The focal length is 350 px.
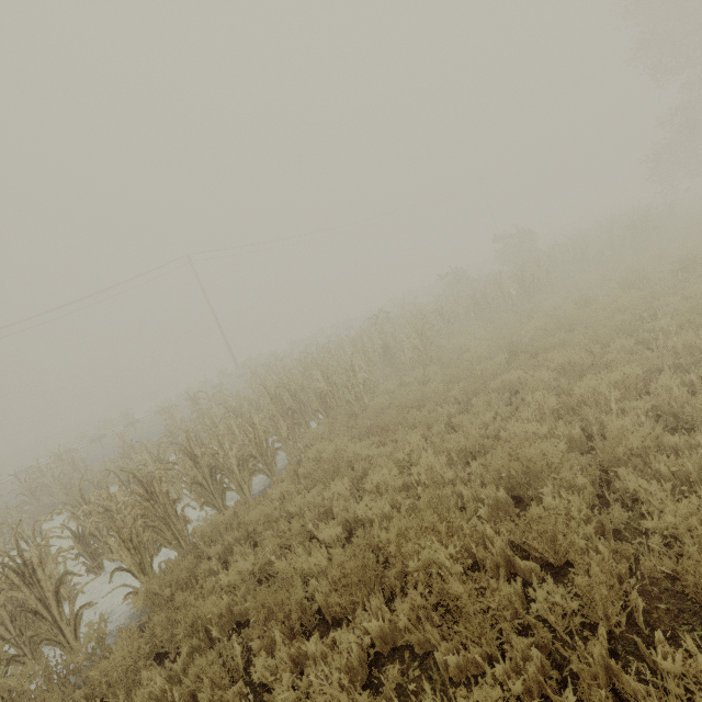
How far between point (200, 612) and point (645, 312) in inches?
412

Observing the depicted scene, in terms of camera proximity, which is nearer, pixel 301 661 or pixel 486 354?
pixel 301 661

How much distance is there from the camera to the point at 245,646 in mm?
3926

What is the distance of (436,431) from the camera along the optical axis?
21.5 feet

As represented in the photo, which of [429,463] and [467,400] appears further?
[467,400]

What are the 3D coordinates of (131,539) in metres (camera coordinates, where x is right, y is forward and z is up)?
(-3.17, 5.06, -2.71)

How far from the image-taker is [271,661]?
3.34 metres

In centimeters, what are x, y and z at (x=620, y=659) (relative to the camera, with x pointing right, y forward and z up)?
(199, 259, -228)

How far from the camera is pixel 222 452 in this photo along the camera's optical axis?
7.14 metres

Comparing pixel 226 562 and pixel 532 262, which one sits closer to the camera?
pixel 226 562

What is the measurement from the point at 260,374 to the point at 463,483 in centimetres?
1251

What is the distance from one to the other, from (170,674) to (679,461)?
5779mm

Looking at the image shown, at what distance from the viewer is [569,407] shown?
18.9ft

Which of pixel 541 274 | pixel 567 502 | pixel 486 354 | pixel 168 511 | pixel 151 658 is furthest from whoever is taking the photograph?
pixel 541 274

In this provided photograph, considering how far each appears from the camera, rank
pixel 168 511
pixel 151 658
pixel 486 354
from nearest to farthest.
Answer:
1. pixel 151 658
2. pixel 168 511
3. pixel 486 354

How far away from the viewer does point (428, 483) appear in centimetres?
507

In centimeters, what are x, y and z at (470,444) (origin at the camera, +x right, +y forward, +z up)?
(186, 549, -147)

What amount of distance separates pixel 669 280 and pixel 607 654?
10521 millimetres

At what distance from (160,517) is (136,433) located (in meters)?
19.2

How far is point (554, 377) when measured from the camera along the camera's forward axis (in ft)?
23.5

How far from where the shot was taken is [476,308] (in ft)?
48.2

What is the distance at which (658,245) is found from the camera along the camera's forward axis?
1565 centimetres
